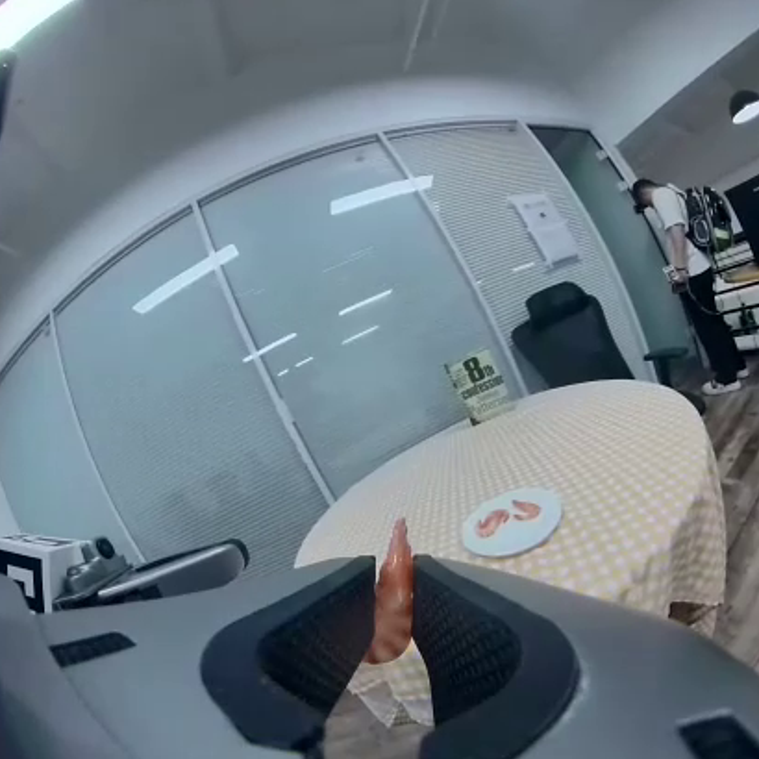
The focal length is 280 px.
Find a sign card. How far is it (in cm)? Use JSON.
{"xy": [478, 387], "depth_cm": 95.8}
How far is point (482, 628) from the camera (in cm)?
6.4
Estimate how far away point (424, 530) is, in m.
0.49
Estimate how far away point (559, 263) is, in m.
1.34
